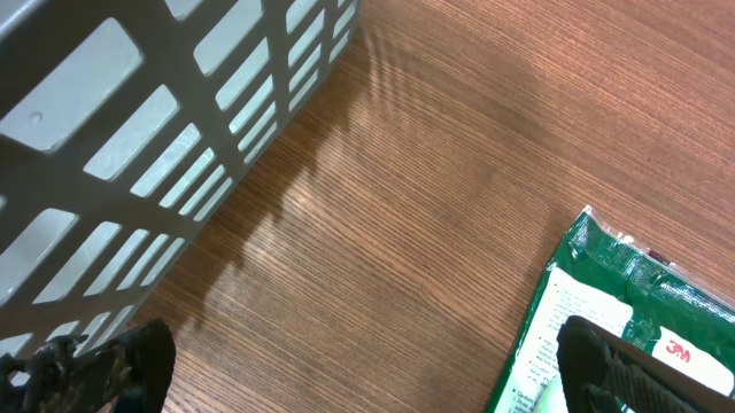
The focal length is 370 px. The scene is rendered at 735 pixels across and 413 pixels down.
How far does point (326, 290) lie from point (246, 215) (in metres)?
0.07

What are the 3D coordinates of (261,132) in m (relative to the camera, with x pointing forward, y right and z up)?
(0.203, -0.059, 0.041)

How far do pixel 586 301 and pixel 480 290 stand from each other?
6.4cm

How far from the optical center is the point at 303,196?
0.23 m

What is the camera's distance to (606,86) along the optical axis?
0.902 ft

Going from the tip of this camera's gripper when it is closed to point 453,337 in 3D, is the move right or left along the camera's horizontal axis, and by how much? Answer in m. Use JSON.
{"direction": "right", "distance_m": 0.051}

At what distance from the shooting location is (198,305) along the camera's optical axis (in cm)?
21.4

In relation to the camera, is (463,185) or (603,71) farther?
(603,71)

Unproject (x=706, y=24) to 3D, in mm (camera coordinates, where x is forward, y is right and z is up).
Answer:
(297, 271, 147)

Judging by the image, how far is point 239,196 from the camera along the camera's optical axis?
0.756 feet

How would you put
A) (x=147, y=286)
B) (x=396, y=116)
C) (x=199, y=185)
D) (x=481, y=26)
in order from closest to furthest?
(x=199, y=185) → (x=147, y=286) → (x=396, y=116) → (x=481, y=26)

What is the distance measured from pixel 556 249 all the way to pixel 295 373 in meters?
0.18

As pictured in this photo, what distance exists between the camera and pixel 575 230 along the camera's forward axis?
0.24m

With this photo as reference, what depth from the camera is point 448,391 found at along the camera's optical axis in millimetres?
217

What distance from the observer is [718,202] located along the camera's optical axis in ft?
0.86

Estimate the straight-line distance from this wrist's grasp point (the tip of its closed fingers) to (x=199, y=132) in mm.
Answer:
98

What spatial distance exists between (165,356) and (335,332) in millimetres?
137

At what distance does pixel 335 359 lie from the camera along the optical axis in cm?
21.6

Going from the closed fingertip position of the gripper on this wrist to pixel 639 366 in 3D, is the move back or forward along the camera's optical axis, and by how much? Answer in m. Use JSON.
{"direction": "back", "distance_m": 0.025}

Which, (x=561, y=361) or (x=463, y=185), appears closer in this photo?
(x=561, y=361)

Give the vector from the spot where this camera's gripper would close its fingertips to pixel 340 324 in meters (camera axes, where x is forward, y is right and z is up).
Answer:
(0.125, -0.016, -0.035)

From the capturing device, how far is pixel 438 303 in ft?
0.75

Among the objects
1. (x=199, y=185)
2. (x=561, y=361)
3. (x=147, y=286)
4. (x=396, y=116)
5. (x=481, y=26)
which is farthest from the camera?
(x=481, y=26)

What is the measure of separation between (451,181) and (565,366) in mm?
167

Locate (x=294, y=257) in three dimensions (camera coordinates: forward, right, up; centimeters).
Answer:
(22.6, -4.6, -3.0)

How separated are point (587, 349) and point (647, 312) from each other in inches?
7.62

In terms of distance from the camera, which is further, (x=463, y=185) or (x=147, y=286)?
(x=463, y=185)
